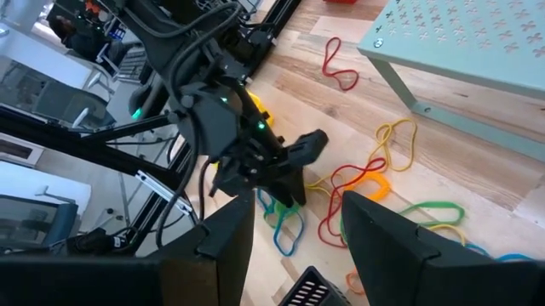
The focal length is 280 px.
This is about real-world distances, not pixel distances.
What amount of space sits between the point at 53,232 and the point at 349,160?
11.383ft

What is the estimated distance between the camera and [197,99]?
270mm

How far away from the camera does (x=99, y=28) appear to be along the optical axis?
3.501 meters

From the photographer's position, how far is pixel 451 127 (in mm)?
316

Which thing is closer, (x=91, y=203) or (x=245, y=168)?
(x=245, y=168)

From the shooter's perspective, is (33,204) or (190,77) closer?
(190,77)

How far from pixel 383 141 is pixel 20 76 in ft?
16.069

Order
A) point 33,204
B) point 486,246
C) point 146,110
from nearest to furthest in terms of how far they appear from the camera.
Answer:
1. point 486,246
2. point 146,110
3. point 33,204

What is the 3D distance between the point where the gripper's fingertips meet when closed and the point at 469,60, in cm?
17.5

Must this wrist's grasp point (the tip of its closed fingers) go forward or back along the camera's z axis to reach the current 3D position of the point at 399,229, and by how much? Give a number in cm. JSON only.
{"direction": "back", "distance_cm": 3.8}

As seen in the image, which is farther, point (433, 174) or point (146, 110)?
point (146, 110)

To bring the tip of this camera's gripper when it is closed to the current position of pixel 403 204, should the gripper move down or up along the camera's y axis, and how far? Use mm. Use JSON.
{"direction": "down", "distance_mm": 39}

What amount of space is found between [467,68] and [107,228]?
11.980 feet

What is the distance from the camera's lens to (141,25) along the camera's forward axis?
317 millimetres

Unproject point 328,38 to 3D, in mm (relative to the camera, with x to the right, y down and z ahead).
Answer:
(106, -222, 526)

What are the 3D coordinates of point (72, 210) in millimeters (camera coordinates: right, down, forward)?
(-2140, 594, 2937)

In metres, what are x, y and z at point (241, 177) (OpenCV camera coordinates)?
(-0.036, 0.026, 0.319)

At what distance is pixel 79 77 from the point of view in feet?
12.978

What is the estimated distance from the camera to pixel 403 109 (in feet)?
1.201

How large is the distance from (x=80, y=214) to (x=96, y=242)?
3102mm

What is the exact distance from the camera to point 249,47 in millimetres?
636

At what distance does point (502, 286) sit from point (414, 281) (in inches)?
0.91

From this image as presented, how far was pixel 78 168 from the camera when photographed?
12.341 ft

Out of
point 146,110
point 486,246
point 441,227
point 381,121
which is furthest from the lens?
point 146,110

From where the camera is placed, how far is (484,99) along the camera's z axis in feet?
1.002

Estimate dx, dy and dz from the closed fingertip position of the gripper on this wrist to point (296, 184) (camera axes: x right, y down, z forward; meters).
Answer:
(0.024, 0.023, 0.286)

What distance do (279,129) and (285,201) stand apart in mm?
156
